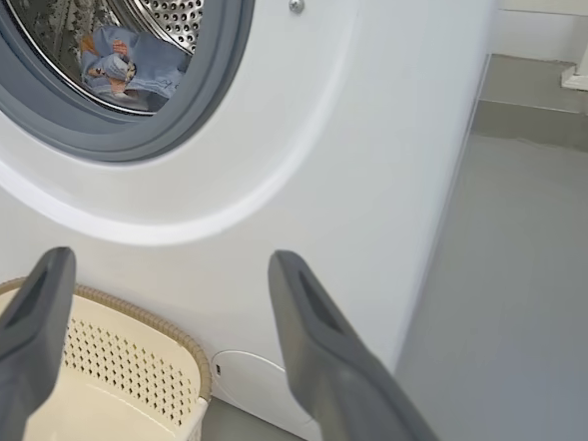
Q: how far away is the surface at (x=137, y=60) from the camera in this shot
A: 47.8 centimetres
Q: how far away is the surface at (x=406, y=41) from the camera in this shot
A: 25.3 centimetres
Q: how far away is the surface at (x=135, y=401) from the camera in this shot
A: 52.1 centimetres
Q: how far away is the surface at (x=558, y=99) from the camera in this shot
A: 94.2 centimetres
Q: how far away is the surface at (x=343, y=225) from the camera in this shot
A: 32.9 centimetres
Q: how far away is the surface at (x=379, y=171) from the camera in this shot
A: 29.8 centimetres
